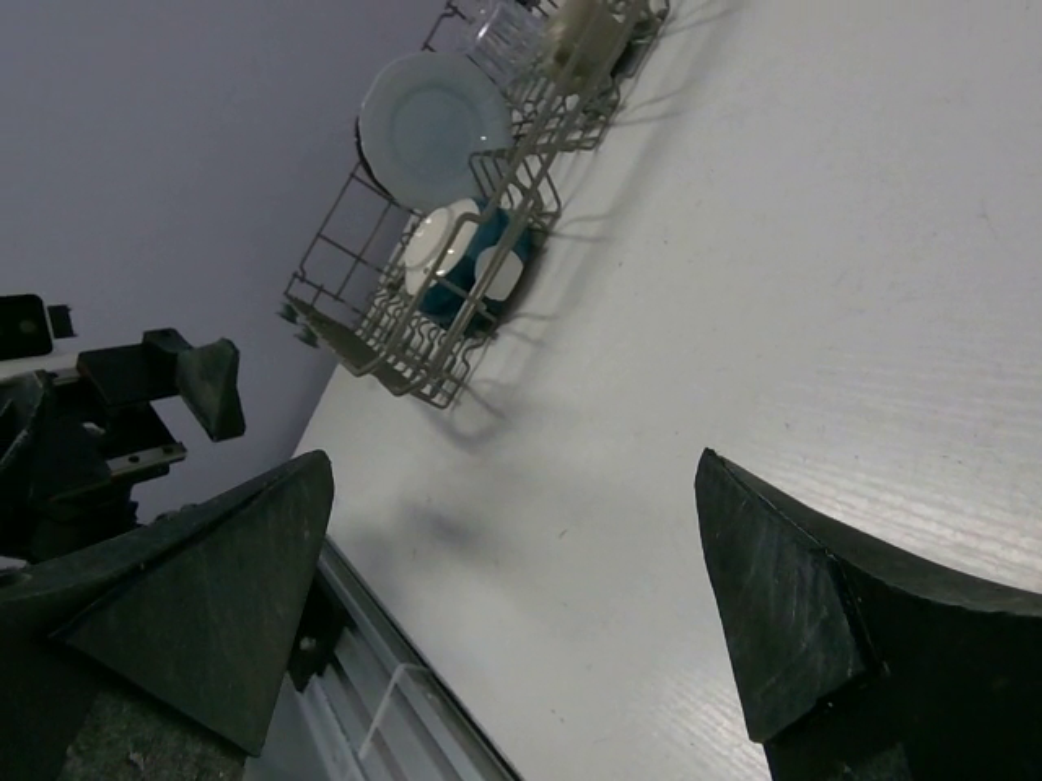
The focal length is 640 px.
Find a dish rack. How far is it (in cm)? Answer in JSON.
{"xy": [349, 301], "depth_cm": 84.0}
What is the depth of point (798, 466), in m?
0.256
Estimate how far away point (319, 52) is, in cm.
80.1
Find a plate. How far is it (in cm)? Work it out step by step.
Location: (432, 109)
Edges: (363, 152), (505, 105)
Size in the image = √((505 - 363)² + (152 - 105)²) = 150 px
True size ≈ 14.7 cm
Depth = focal length · true size / size in the image = 640 · 14.7 / 150 = 62.7 cm
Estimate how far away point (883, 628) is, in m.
0.068
